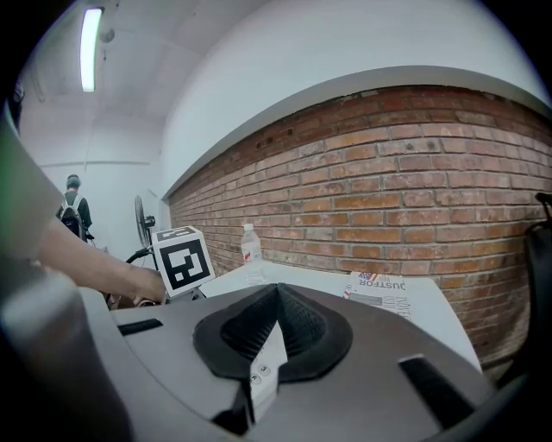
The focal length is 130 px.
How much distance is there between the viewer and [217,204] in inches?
36.46

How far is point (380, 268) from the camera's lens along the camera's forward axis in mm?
385

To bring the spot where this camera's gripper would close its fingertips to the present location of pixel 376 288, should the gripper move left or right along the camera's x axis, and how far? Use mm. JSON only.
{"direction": "right", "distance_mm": 284}

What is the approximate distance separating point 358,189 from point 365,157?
0.390 feet

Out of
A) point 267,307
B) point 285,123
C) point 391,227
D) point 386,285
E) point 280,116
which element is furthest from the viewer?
point 285,123

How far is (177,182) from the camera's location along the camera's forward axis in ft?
3.943

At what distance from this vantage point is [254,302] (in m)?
0.078

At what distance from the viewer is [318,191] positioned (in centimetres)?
50.0

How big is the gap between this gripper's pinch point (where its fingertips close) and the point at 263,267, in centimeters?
55.2

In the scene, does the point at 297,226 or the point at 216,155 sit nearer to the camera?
the point at 297,226

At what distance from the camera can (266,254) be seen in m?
0.693

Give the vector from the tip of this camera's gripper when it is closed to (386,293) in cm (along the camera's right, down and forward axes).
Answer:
(29.7, 13.9, 15.1)

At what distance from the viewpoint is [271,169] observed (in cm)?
62.0

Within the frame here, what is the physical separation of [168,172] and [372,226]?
2101 millimetres

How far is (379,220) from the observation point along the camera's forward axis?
1.252 ft

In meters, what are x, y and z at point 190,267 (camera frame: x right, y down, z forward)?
(-0.107, 0.058, 0.138)

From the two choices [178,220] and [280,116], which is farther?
[178,220]

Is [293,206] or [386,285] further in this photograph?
[293,206]

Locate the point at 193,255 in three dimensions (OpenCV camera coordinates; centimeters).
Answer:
(-10.4, 4.5, 14.4)

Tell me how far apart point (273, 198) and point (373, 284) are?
0.526m

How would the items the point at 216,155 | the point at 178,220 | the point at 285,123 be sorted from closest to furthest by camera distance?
the point at 285,123
the point at 216,155
the point at 178,220

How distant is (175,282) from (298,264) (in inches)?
20.77

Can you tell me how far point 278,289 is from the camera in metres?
0.101

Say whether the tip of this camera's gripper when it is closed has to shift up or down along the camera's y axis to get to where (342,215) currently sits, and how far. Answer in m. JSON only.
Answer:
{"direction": "up", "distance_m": 0.071}

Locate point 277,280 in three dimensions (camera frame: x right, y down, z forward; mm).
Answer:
(1, 238, 492)

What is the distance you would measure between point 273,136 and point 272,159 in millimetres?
120

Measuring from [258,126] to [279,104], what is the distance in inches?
6.80
